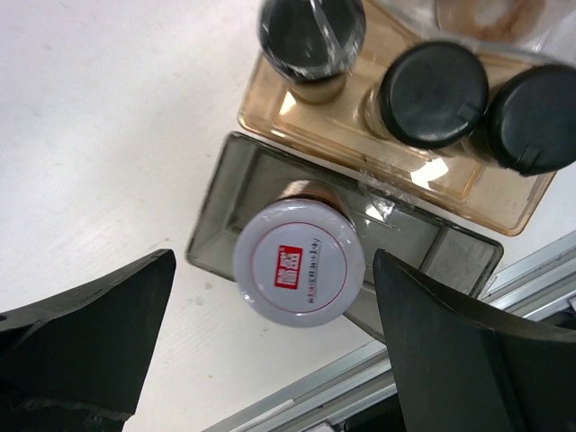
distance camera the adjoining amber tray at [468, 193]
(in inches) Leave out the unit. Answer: 9.3
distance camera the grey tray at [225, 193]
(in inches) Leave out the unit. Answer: 8.1
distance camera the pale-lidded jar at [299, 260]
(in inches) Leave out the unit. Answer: 5.3
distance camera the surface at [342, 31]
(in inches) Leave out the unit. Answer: 5.0
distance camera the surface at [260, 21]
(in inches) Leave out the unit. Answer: 5.3
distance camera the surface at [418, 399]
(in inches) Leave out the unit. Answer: 4.1
